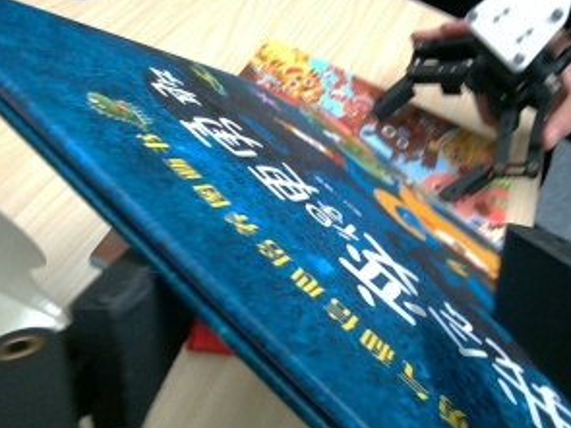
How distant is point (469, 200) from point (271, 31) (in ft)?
0.921

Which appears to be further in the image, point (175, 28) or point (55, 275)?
point (175, 28)

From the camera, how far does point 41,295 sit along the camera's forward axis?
231mm

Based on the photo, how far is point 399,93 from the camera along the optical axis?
0.346m

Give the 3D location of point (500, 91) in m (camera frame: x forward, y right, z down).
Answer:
(0.299, 0.158, -0.090)

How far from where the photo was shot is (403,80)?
347 millimetres

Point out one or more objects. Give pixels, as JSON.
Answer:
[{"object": "blue book", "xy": [306, 210]}]

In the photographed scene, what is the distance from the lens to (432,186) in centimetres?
33.9

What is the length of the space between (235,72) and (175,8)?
113 mm

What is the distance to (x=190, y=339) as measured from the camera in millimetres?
267

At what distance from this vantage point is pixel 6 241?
0.164 meters

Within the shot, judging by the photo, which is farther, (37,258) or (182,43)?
(182,43)

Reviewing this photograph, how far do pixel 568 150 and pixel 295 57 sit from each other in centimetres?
145.5

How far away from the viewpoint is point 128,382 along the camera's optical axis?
65 millimetres

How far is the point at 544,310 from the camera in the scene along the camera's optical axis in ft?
0.262

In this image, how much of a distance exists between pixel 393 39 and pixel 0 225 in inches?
18.18

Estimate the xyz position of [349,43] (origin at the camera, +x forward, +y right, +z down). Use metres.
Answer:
(0.475, 0.074, -0.194)

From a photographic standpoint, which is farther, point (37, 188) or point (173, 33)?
point (173, 33)
